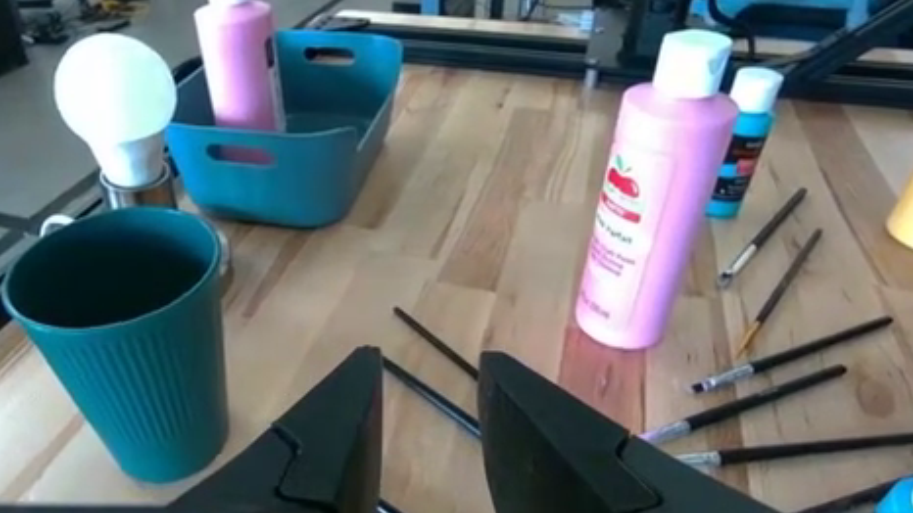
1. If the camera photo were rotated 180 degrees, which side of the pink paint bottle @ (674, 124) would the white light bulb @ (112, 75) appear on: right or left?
right
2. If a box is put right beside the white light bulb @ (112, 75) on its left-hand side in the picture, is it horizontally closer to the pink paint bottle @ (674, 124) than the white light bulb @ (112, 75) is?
no
